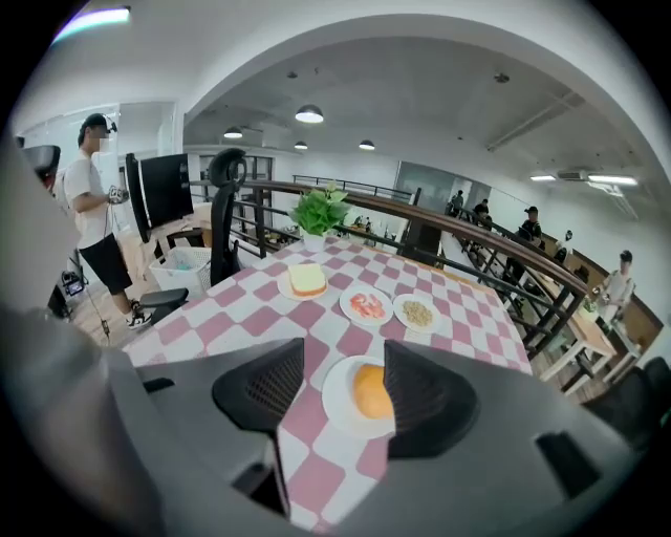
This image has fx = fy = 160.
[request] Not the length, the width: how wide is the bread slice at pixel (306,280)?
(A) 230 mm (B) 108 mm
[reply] B
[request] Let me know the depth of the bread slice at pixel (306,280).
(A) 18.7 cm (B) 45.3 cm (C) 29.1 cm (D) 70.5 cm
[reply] B
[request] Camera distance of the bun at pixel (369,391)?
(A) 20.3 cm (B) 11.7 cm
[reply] A
